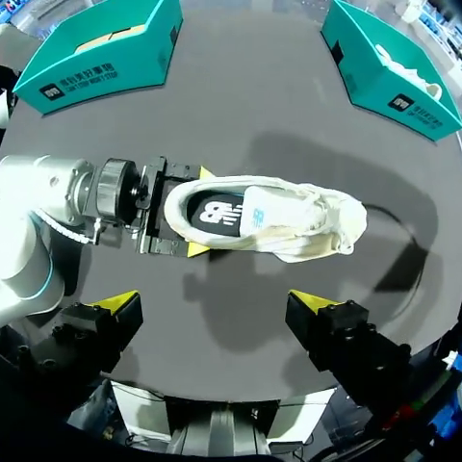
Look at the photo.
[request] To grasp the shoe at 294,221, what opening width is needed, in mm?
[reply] Roughly 86 millimeters.
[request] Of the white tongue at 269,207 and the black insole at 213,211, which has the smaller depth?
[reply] The white tongue.
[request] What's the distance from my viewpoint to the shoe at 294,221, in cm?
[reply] Roughly 20.6 centimeters.
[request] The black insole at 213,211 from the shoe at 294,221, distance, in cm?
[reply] Roughly 10.8 centimeters.
